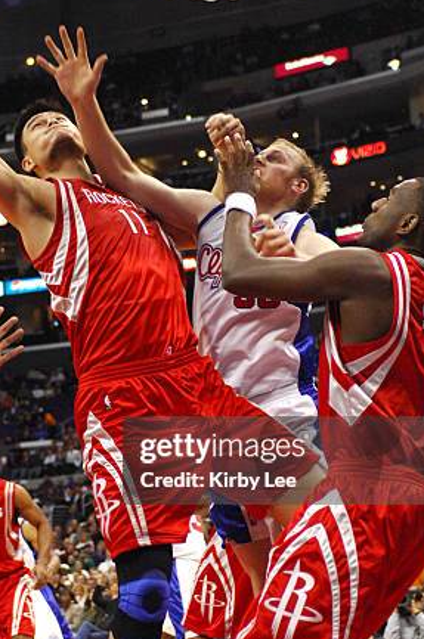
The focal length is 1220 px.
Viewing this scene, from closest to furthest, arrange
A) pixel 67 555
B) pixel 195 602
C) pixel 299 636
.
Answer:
pixel 299 636, pixel 195 602, pixel 67 555

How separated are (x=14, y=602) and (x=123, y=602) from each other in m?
5.24

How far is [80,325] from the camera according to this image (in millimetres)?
4486

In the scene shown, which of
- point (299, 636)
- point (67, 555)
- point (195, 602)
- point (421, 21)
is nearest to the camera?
point (299, 636)

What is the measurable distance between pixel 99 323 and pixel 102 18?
33.9 meters

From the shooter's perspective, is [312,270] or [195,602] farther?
[195,602]

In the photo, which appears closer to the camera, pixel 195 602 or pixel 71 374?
pixel 195 602

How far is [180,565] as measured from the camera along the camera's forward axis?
8.32 metres

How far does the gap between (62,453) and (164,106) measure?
11.9 m

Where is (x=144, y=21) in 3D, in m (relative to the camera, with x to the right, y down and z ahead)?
(-2.06, -9.03, 36.68)

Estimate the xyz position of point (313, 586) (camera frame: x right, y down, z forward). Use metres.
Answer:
(0.28, 0.73, 3.33)

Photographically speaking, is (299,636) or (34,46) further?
(34,46)

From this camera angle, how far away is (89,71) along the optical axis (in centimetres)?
479

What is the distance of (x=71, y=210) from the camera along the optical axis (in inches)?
178

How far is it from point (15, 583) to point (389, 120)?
2804 cm

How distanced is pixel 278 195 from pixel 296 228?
27cm

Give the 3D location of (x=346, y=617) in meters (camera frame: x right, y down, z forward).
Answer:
(0.37, 0.82, 3.35)

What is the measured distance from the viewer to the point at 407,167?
33147 millimetres

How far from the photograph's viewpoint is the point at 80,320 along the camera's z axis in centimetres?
449

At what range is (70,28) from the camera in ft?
121

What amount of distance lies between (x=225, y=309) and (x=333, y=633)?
1951 millimetres

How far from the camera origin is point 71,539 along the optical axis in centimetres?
1948

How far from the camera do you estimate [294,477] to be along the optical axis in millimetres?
4651
